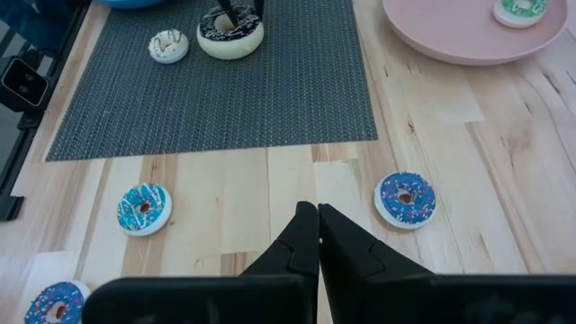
<question>If a level laser beam moves downward across the image from its top, which of the blue sprinkled donut at (58, 302) or the blue-iced donut at (405, 197) does it cross first? Format: JSON</question>
<answer>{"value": "the blue-iced donut"}</answer>
<question>To close the gap between the blue sprinkled donut at (58, 302) and the blue-iced donut at (405, 197) by moving only the blue sprinkled donut at (58, 302), which way should the arm slide it in the image, right or left? Format: JSON</question>
<answer>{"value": "right"}</answer>
<question>Moving the blue sprinkled donut at (58, 302) only sideways to close the gap with the blue-iced donut at (405, 197), does it go left or right? Format: JSON</question>
<answer>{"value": "right"}</answer>
<question>Looking at a transparency of this image from the side where it reads correctly, is the pink plate at (451, 28) to the right or left? Format: JSON</question>
<answer>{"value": "right"}</answer>
